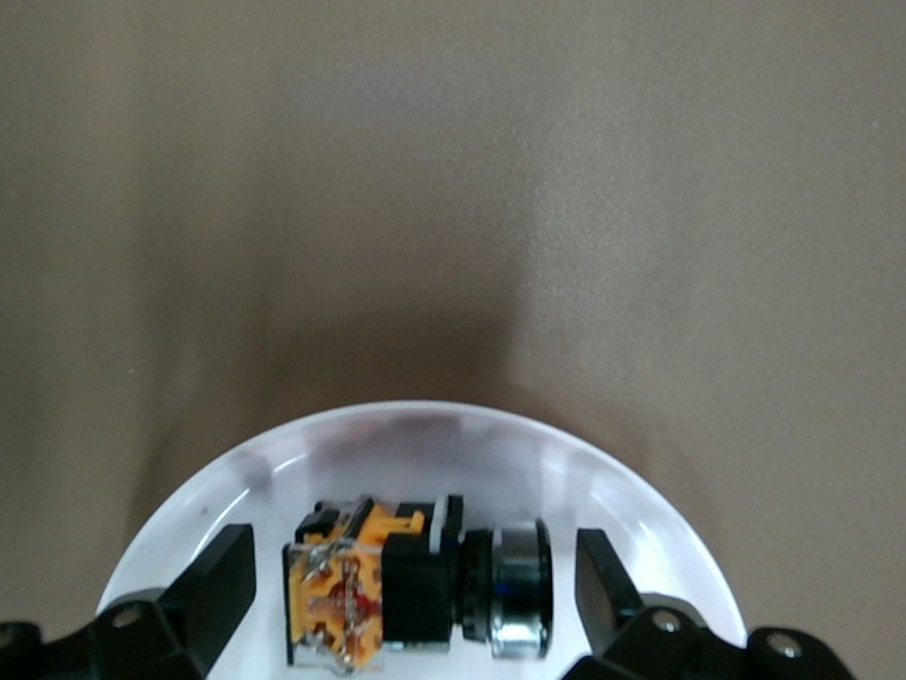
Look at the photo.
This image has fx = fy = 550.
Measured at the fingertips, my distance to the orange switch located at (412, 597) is 2.9 centimeters.
